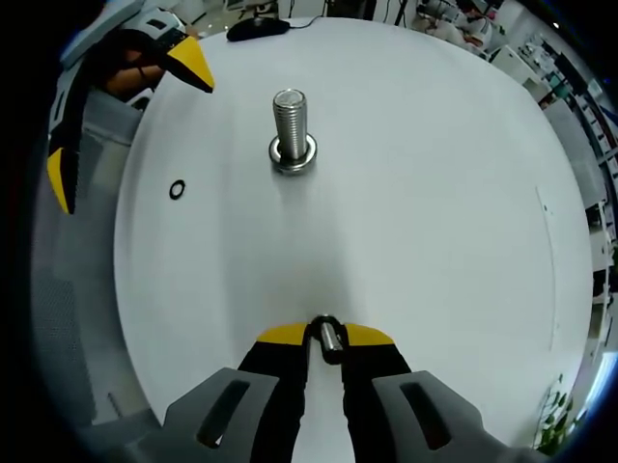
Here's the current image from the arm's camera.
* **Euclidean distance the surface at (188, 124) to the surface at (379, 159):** 20 centimetres
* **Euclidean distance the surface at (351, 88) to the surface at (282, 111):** 14 centimetres
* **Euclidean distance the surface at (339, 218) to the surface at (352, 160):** 5 centimetres
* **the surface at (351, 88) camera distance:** 18 centimetres
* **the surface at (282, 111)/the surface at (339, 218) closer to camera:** the surface at (282, 111)
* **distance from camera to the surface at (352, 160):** 16 centimetres
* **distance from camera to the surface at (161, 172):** 15 centimetres
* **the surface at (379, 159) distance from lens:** 16 centimetres
